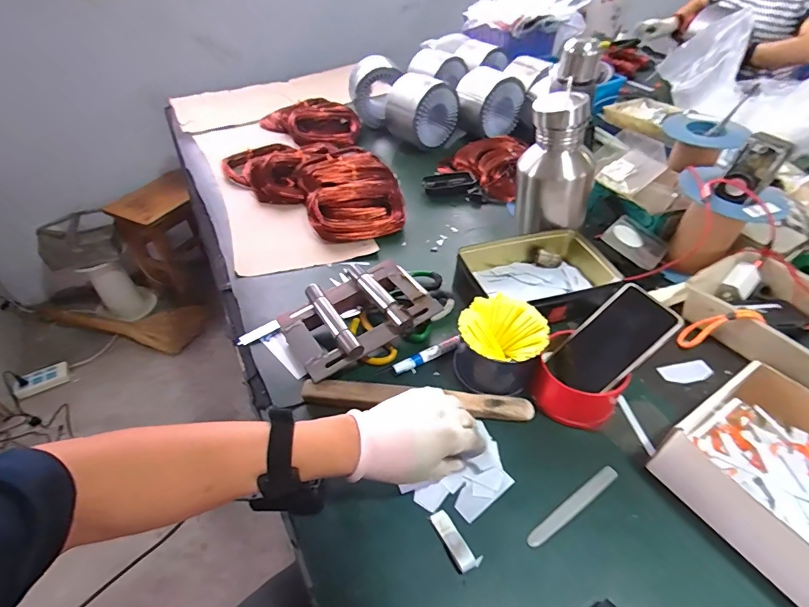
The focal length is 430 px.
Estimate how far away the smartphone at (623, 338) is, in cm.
52.1
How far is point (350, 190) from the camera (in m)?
0.830
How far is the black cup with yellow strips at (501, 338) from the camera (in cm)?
54.8
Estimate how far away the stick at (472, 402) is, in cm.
53.3
